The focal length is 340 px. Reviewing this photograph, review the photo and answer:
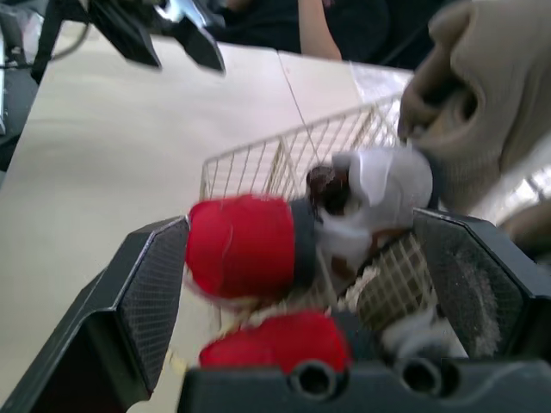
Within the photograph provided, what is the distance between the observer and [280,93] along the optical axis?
597 mm

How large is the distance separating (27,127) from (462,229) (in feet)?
1.61

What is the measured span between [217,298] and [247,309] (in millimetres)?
20

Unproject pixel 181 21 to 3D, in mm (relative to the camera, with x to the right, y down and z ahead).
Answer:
(-87, -167, 305)

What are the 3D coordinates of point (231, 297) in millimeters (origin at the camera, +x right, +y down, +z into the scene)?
(-23, 48, 174)

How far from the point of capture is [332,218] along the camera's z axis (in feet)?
0.62

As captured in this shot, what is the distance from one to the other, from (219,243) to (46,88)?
44.6cm

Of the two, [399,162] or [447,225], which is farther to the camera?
[399,162]

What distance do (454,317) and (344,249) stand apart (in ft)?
0.35

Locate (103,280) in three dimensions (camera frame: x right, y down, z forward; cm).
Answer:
(-3.4, 1.5, 6.6)

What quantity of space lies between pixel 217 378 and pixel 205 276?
0.13 m

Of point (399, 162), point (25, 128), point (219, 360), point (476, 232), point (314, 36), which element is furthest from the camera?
point (314, 36)

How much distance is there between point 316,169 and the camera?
195 mm

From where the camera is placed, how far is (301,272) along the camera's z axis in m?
0.17

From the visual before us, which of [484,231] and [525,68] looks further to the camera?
[525,68]

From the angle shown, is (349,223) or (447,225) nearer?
(447,225)

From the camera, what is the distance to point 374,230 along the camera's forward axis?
18.7 centimetres

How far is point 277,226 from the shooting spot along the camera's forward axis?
0.577 ft

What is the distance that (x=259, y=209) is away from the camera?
180 mm

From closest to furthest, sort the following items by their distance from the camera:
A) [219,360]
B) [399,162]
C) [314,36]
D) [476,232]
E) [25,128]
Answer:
[476,232], [219,360], [399,162], [25,128], [314,36]

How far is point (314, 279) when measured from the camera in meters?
0.18

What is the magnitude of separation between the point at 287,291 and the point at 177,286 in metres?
0.10

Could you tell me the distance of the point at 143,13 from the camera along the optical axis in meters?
0.27
